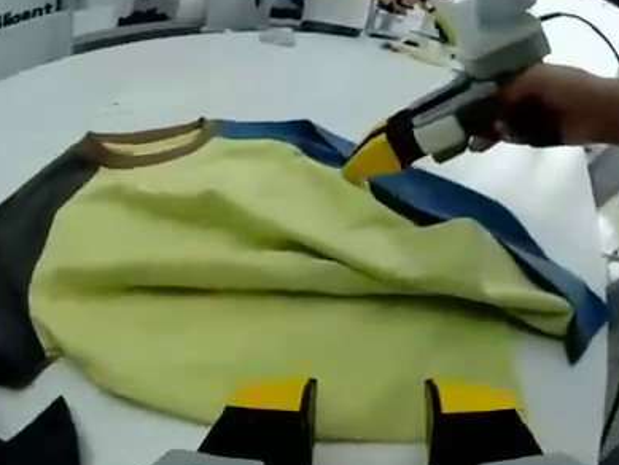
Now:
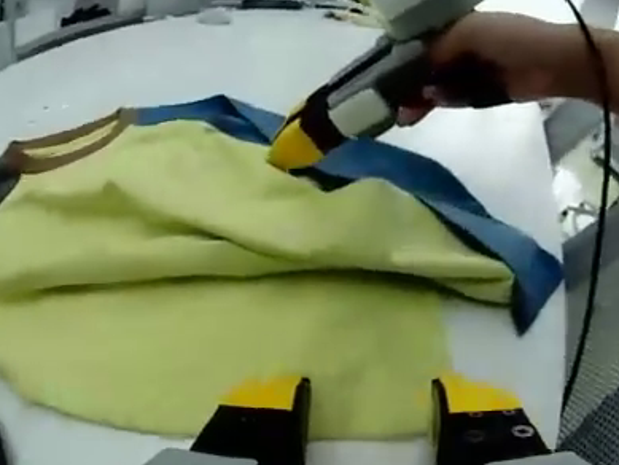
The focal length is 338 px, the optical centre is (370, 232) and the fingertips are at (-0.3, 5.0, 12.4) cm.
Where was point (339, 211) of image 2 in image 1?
[425, 241]
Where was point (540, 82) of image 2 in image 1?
[590, 128]
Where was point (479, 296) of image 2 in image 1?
[543, 328]
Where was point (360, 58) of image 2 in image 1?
[438, 90]
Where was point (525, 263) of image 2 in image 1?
[579, 302]
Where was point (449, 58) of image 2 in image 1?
[517, 99]
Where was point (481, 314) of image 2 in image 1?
[540, 344]
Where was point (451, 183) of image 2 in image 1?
[513, 224]
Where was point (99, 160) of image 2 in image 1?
[188, 166]
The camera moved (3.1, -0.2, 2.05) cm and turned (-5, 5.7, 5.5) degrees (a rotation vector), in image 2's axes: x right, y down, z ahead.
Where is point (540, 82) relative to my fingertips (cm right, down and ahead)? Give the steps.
In image 1: (590, 128)
Lens distortion: too large to triangulate
Estimated depth ≈ 16.7 cm
Right of the camera ≈ 10.0 cm
Down from the camera ≈ -8.9 cm
Offset = (right, down, depth) − fingertips = (10.0, -8.9, 16.7) − (-0.3, 5.0, 12.4) = (10.3, -13.9, 4.3) cm
Would closing now pinch that exact spot? no
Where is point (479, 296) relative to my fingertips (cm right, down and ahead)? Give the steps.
In image 1: (543, 328)
Lens distortion: too large to triangulate
Estimated depth ≈ 18.0 cm
Right of the camera ≈ 6.1 cm
Down from the camera ≈ 3.6 cm
Offset = (right, down, depth) − fingertips = (6.1, 3.6, 18.0) − (-0.3, 5.0, 12.4) = (6.4, -1.4, 5.6) cm
Would closing now pinch that exact spot? no
